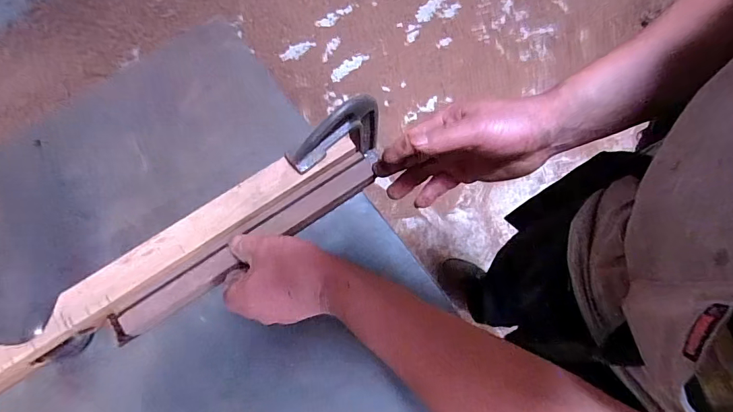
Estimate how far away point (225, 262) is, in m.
0.398
